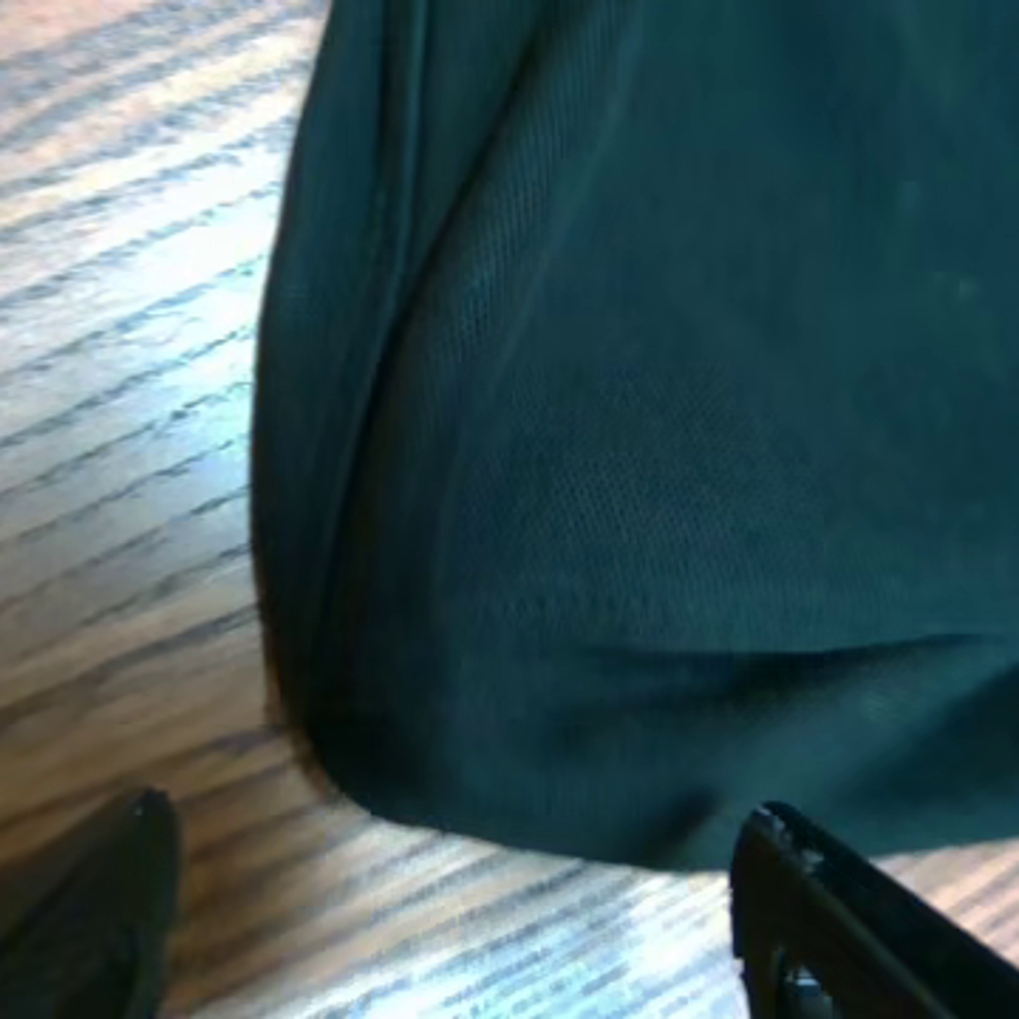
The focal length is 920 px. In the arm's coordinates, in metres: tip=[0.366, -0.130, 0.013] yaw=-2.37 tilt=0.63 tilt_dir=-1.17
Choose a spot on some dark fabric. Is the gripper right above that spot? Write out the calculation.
Dark fabric: pixel (810, 414)
Spot straight below the gripper: (414, 800)
Gap right in the picture: about 0.056 m
Gap up in the picture: about 0.053 m
Picture right, in the arm's axes = (cos(yaw), sin(yaw)) = (cos(-2.37), sin(-2.37)) = (-0.717, -0.697)
Picture up, in the arm's axes = (-sin(yaw), cos(yaw)) = (0.697, -0.717)
Move = gap right * picture right + gap up * picture up = 0.056 * (-0.717, -0.697) + 0.053 * (0.697, -0.717) = (-0.003, -0.077) m
Target = tip + move = (0.366, -0.130) + (-0.003, -0.077) = (0.363, -0.207) m
Distance to move = sqrt((-0.003)^2 + (-0.077)^2) = 0.077 m
Lined up (within 0.02 m)? 0.077 >= 0.02, so no
